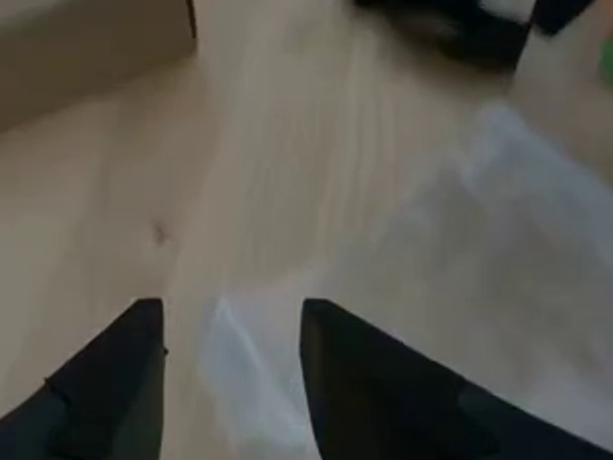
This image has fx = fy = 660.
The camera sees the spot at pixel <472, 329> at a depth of 9 inches.
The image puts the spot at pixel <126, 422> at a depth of 3 inches.
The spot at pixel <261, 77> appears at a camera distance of 11 inches.
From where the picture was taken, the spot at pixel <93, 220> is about 9 inches away.
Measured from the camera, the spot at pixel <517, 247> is 9 inches away.
